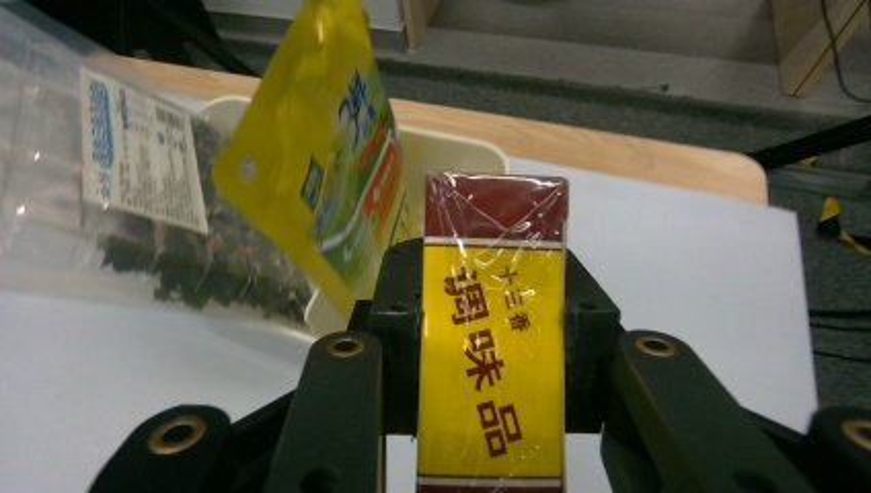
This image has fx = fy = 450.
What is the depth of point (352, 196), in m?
0.197
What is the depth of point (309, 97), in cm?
15.8
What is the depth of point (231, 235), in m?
0.257
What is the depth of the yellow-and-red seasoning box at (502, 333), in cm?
7.5
